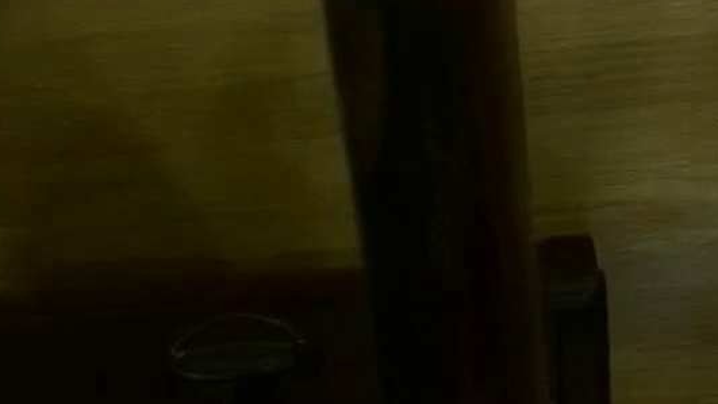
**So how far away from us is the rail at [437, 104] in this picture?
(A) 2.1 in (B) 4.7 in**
B

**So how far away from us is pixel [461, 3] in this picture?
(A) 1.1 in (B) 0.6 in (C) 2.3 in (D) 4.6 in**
D

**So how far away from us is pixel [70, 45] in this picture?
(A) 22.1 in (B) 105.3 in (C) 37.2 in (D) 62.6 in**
C

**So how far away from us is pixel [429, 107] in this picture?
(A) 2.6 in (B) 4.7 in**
B

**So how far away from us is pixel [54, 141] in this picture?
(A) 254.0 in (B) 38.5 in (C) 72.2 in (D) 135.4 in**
B

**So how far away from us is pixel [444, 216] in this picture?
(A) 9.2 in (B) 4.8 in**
B

